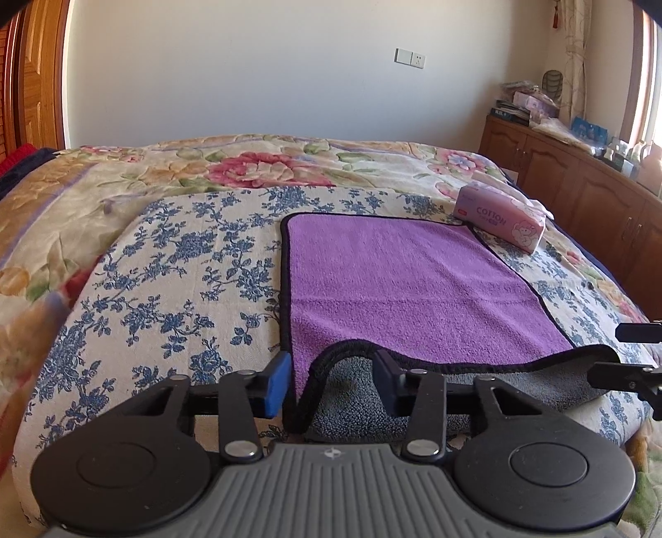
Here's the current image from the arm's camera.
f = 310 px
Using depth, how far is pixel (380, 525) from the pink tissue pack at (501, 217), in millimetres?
roughly 490 mm
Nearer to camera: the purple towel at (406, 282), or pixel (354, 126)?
the purple towel at (406, 282)
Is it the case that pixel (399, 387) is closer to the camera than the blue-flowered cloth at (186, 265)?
yep
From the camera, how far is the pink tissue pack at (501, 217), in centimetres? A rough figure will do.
roughly 43 cm
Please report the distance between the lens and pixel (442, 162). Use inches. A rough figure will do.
roughly 34 in
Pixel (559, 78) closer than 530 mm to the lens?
nope
